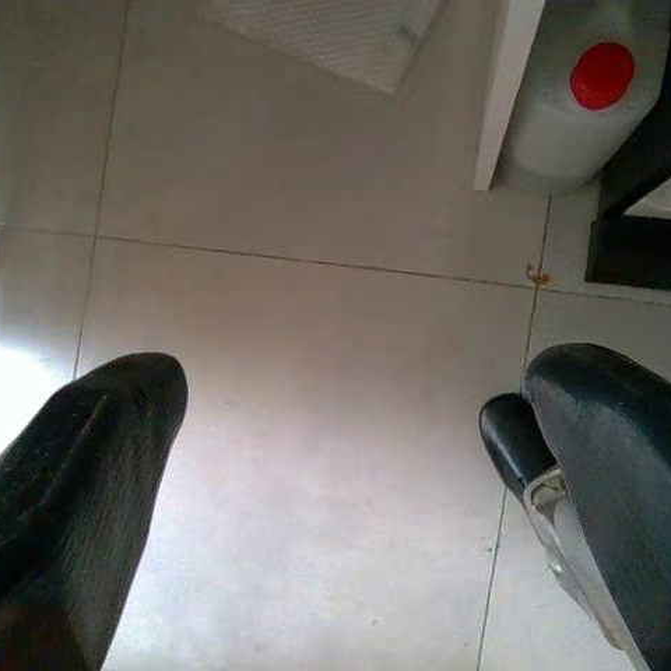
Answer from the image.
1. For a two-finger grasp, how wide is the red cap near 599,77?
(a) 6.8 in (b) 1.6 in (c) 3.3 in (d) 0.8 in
b
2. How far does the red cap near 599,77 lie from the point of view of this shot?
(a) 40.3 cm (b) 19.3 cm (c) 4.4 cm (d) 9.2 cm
a
